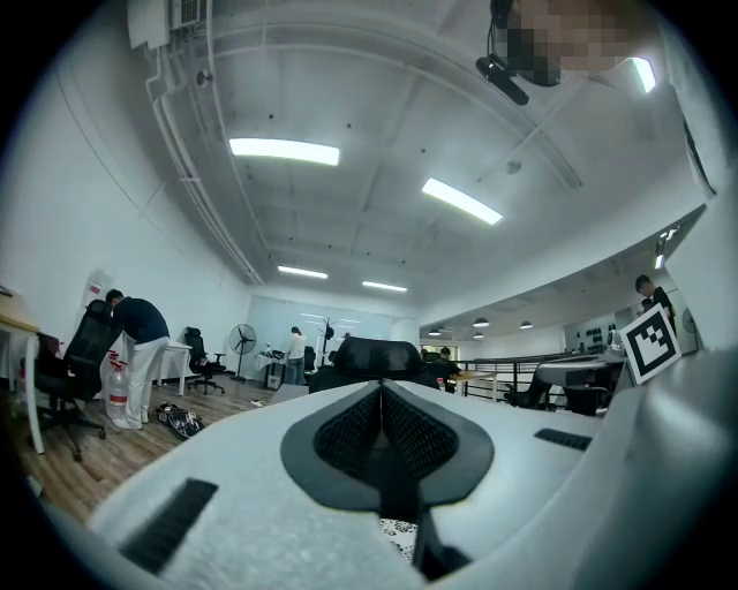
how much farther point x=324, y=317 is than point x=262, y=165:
2.48 m.
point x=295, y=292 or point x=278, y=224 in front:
Point x=278, y=224.
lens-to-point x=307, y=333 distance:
4.23 m.
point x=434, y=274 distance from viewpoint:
5.16 m.
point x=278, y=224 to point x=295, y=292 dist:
1.90 m.
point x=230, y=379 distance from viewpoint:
2.95 m.
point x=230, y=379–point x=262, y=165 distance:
4.19 m.
